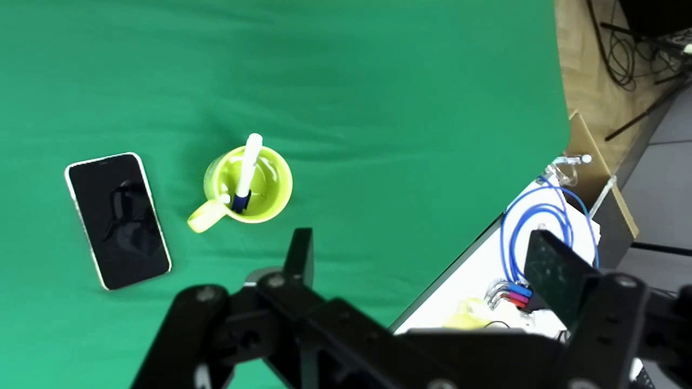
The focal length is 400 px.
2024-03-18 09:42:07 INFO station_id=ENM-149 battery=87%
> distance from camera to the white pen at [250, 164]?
43.9 centimeters
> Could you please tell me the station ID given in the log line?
The station ID is ENM-149.
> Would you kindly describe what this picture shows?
A robot's gripper is above a green cloth-covered surface with a phone and a yellow-green mug holding a marker, while a box with blue cable and other items sits off to the right.
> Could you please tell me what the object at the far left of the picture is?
A smartphone
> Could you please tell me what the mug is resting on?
The mug is resting on the green cloth.
